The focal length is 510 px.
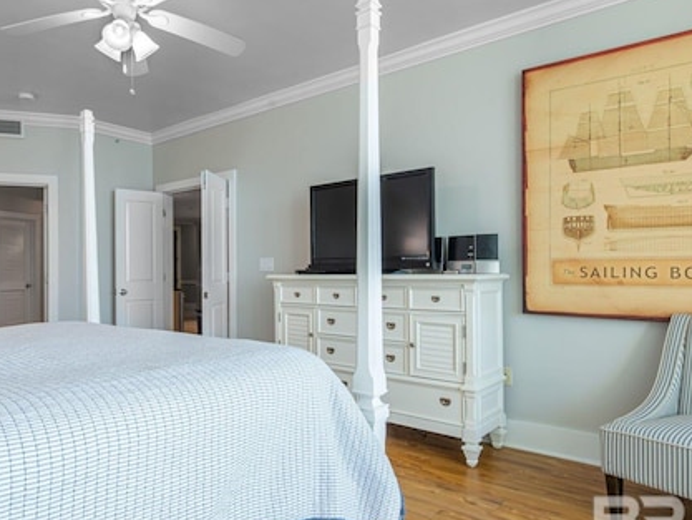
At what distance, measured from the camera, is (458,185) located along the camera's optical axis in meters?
3.40

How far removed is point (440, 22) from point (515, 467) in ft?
8.40

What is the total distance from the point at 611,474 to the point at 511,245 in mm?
1370

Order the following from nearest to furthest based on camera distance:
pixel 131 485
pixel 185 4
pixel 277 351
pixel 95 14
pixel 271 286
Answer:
pixel 131 485 < pixel 277 351 < pixel 95 14 < pixel 185 4 < pixel 271 286

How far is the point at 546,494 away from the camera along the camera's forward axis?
2.53 m

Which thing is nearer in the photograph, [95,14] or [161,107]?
[95,14]

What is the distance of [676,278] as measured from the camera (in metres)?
2.78

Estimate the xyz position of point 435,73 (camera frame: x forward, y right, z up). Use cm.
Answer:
(350, 55, 120)

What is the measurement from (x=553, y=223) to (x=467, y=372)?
0.98 m

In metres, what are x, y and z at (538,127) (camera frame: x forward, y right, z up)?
(3.14, 1.06, 0.75)

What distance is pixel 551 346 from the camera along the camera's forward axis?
3.11 meters

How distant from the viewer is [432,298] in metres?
2.98

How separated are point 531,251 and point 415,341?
33.2 inches

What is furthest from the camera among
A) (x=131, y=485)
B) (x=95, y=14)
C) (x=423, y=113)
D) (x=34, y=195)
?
(x=34, y=195)

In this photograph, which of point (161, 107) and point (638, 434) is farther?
point (161, 107)

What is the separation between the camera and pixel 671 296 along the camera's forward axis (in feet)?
9.15

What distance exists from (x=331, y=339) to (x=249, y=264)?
57.1 inches

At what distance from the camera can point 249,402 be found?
1.22 metres

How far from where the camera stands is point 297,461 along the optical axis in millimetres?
1327

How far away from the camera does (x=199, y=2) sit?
275 centimetres

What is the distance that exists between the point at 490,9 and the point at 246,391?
2.75 metres

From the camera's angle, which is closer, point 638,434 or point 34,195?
point 638,434

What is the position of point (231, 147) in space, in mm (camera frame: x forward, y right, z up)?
(4599, -1057, 1022)
